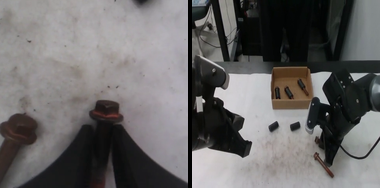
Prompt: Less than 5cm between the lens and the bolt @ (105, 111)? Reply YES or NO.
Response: NO

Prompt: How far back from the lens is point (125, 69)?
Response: 12.1cm

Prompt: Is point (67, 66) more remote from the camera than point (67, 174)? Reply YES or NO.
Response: YES

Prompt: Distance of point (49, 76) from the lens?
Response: 11.6cm

